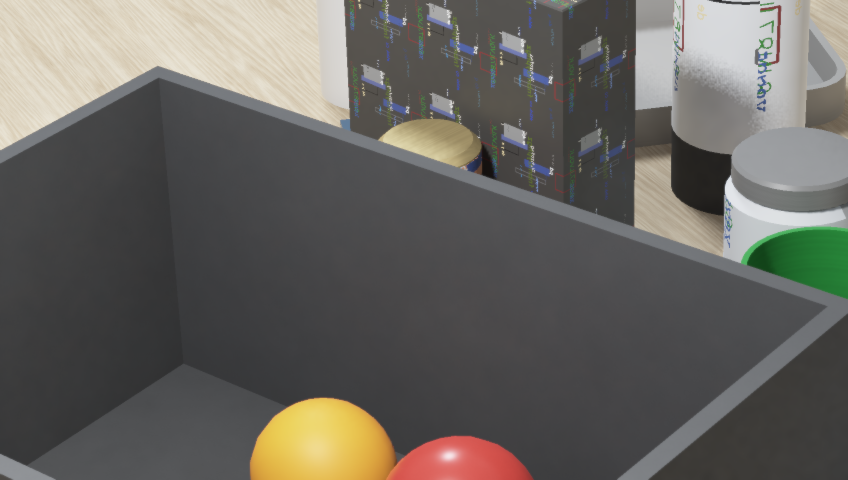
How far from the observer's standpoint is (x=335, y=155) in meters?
1.31

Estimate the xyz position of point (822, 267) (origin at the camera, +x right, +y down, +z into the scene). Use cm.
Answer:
(19.6, 1.4, 136.5)

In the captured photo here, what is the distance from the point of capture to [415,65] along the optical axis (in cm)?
141.7

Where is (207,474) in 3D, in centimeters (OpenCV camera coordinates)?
(-10.6, 11.5, 136.5)

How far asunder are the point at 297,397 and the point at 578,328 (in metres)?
0.20

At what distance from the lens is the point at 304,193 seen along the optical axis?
1340 millimetres

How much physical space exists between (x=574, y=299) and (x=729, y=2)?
31.7 cm

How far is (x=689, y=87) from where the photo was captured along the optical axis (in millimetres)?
1554

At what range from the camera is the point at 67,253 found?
135.5cm

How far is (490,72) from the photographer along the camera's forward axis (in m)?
1.38

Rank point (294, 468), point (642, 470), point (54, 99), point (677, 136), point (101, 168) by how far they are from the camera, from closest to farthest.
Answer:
point (642, 470) < point (294, 468) < point (101, 168) < point (677, 136) < point (54, 99)

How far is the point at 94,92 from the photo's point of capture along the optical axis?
174.1cm

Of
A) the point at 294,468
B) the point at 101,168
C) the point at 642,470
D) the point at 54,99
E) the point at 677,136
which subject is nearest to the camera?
the point at 642,470

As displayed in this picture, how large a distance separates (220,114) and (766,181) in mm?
275

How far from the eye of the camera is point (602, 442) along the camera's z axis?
128.3 centimetres

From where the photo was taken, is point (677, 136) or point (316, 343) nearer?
point (316, 343)

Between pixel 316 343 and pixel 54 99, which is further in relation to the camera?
pixel 54 99

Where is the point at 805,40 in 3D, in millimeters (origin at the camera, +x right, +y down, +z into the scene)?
(213, -111, 1547)

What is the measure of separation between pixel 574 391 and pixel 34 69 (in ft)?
2.01

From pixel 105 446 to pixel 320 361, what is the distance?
0.380 ft

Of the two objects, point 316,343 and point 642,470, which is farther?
point 316,343

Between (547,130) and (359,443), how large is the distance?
19.4 centimetres

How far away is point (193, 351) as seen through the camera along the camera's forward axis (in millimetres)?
1445
